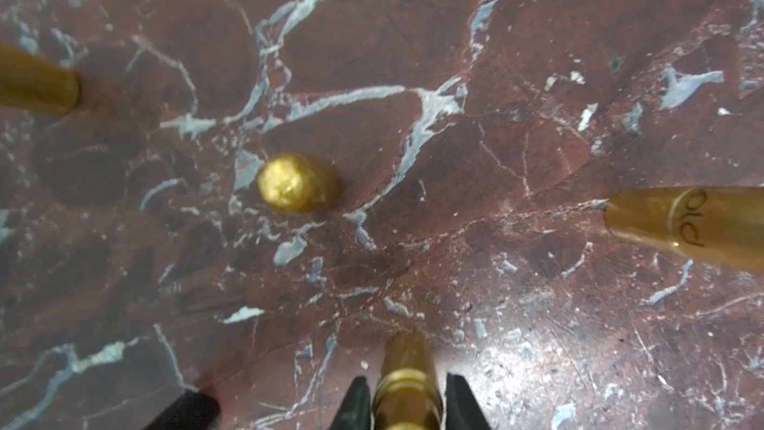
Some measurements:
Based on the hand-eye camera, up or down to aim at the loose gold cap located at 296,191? Up.
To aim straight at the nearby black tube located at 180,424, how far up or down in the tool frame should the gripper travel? 0.028 m down.
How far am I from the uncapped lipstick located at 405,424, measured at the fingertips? Roughly 0.015 m.
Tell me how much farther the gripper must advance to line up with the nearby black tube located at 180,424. Roughly 0.009 m.
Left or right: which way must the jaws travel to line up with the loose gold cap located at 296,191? Left.
